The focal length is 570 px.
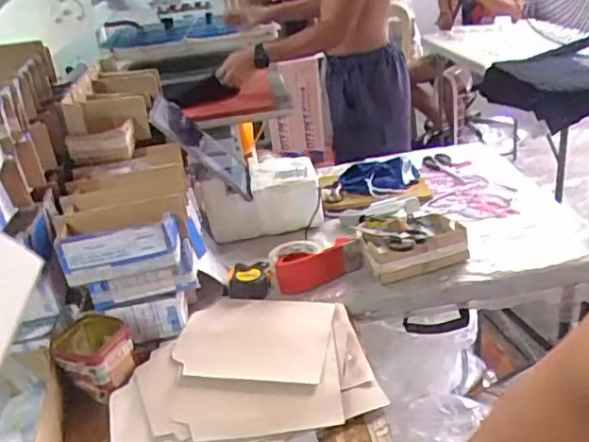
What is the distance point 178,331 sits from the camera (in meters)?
0.948

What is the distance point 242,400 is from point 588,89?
5.536 feet

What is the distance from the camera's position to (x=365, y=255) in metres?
1.025

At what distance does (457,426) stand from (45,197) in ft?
3.192

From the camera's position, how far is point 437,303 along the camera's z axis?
1006 millimetres

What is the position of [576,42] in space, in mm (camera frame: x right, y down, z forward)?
(1037, -655, 2046)

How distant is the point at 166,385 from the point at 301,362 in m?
0.197

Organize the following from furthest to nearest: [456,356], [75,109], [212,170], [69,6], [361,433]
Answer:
1. [69,6]
2. [456,356]
3. [212,170]
4. [75,109]
5. [361,433]

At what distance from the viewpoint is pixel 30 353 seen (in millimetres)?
852

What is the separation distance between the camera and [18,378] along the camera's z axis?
0.859 m

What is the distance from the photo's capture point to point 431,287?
3.279 feet

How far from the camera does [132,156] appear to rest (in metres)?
1.058

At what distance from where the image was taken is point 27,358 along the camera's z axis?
85.4cm

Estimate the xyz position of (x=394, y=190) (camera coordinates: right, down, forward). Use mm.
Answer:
(234, -72, 1327)

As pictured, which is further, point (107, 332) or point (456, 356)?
point (456, 356)

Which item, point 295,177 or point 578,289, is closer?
point 578,289

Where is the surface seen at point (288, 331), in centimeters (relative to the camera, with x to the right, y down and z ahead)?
(-0.9, 17.4, 89.1)

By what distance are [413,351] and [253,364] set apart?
0.628 meters

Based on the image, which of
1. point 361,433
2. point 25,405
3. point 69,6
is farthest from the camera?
point 69,6

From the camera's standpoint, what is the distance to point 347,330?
2.972 feet

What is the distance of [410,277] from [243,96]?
0.891 m

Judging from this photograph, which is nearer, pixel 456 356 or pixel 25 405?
pixel 25 405

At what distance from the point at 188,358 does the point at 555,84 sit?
62.24 inches
